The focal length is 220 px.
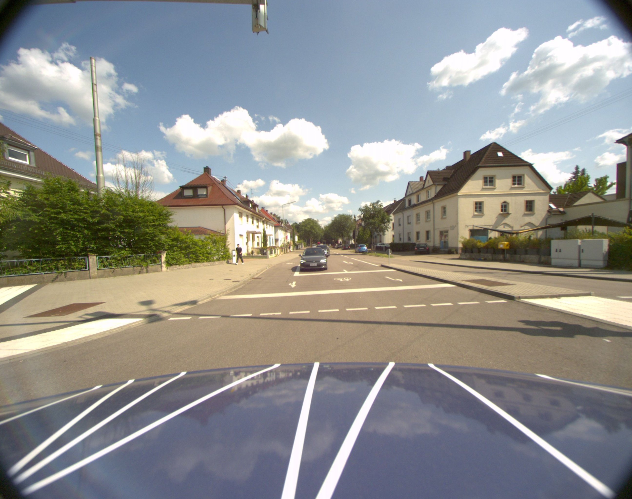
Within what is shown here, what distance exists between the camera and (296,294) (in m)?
8.12

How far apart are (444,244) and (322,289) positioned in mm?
25966

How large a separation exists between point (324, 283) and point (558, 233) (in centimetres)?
3253

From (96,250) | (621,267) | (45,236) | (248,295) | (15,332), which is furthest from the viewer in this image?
(96,250)

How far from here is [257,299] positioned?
25.1 ft

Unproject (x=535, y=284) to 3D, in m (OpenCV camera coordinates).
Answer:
(7.98, 1.19, 8.12)

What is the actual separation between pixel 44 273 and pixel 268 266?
11.4m

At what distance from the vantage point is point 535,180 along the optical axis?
25.6 metres

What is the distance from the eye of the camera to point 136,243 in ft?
41.6

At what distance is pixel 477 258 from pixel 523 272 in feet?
24.4

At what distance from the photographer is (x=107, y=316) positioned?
581 cm

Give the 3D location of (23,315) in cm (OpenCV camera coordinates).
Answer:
(-801, 172, 605)

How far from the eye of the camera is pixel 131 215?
11.6 meters

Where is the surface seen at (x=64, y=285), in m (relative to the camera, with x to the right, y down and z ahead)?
(-11.79, 1.55, 10.35)

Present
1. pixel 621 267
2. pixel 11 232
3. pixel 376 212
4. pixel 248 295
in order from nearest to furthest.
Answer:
1. pixel 248 295
2. pixel 11 232
3. pixel 621 267
4. pixel 376 212

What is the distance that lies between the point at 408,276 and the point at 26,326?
12.4 m

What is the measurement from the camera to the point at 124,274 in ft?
40.0

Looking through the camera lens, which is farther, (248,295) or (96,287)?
(96,287)

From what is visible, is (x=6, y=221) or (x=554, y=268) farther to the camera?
(x=554, y=268)

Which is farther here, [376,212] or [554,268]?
[376,212]

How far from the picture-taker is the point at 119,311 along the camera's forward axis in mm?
6213

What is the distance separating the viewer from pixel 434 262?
59.9 feet

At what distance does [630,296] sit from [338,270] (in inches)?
425
